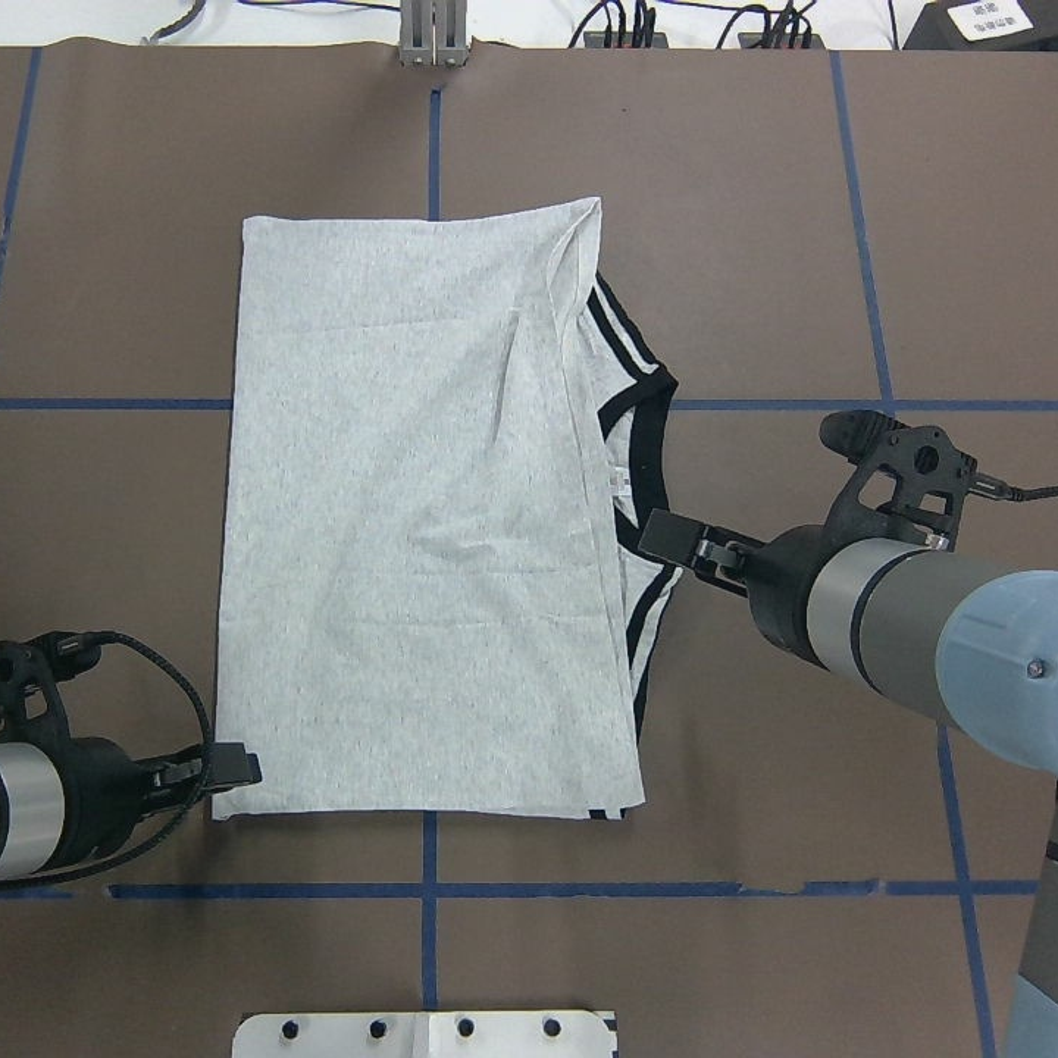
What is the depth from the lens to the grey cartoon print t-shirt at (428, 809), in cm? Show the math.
Edges: (213, 817), (644, 801)
Physical size ≈ 32.1 cm
Apparent size = √((644 - 213)² + (817 - 801)²) = 431 px
Focal length ≈ 1030 px
Depth = focal length · physical size / apparent size = 1030 · 32.1 / 431 = 76.7 cm
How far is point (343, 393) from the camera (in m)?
0.898
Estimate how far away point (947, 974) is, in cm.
74.0
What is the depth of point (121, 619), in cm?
82.8
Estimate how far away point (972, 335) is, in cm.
92.9
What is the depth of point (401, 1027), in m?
0.706
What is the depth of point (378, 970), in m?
0.736
